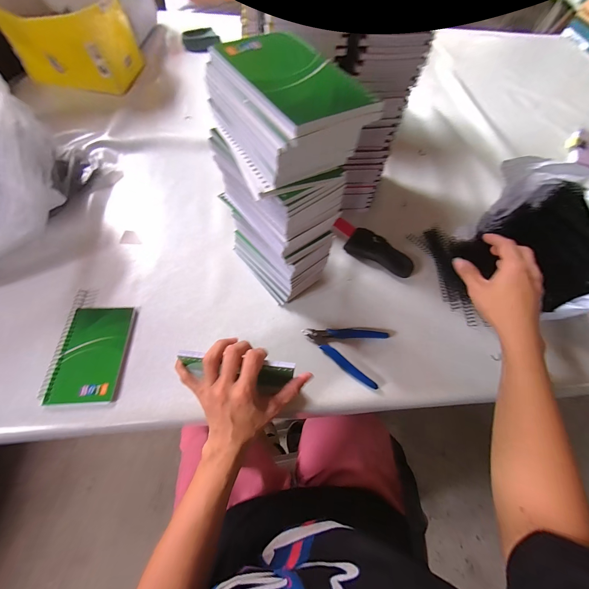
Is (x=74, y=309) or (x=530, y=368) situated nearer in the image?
(x=530, y=368)

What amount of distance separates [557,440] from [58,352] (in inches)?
22.57

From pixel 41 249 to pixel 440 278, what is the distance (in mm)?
647

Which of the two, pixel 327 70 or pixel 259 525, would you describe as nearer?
pixel 327 70

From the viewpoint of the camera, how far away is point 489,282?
318 millimetres

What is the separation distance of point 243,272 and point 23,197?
12.16 inches

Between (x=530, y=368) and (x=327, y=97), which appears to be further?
(x=530, y=368)

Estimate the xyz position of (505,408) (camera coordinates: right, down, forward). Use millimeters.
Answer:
(233, 126, 289)

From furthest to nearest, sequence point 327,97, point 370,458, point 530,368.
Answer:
point 370,458, point 530,368, point 327,97

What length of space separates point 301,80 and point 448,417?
118.5cm

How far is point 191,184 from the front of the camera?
52.3 cm

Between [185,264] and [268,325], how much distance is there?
177 mm

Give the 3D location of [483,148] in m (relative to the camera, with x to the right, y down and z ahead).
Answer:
(0.444, -0.343, 0.613)

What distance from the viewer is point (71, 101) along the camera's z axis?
0.604 metres

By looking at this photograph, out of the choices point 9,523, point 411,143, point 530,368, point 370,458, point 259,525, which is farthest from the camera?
point 9,523

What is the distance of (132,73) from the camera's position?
0.641 metres

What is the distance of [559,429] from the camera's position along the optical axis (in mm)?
249

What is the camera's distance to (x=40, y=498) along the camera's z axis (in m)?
0.884

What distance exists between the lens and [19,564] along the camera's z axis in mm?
805

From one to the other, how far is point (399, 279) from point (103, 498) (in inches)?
48.51

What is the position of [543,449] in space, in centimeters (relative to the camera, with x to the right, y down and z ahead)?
(23.8, 14.8, 24.9)

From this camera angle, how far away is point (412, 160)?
598 millimetres

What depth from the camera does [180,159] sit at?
55.6 cm
